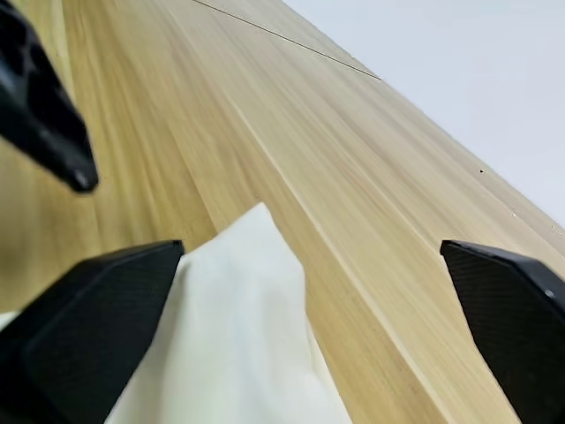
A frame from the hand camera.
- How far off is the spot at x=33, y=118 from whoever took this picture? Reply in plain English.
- The spot at x=33, y=118 sits about 6.9 centimeters away.
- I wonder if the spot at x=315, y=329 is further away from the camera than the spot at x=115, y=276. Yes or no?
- Yes
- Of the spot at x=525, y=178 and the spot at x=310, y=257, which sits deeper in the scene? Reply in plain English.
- The spot at x=525, y=178 sits farther back.
